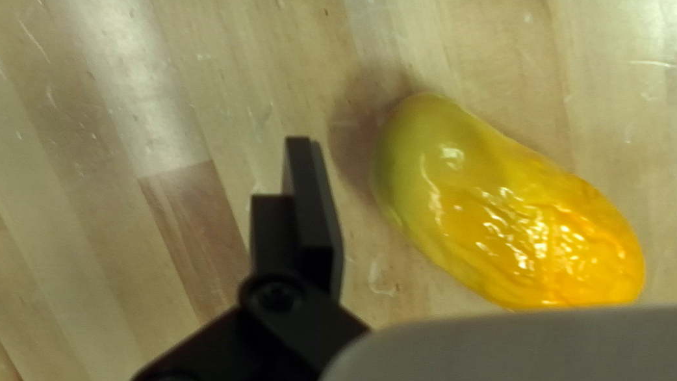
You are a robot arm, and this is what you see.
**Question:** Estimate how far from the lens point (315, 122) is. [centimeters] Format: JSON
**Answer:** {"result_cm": 28.4}

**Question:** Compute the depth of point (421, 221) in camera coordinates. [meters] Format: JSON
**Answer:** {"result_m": 0.255}

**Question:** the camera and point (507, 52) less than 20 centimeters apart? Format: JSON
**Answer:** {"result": false}

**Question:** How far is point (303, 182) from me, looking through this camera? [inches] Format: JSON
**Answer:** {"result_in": 4.9}

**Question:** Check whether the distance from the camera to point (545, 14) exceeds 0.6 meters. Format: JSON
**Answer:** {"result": false}

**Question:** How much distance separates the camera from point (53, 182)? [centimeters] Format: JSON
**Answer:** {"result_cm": 29.4}

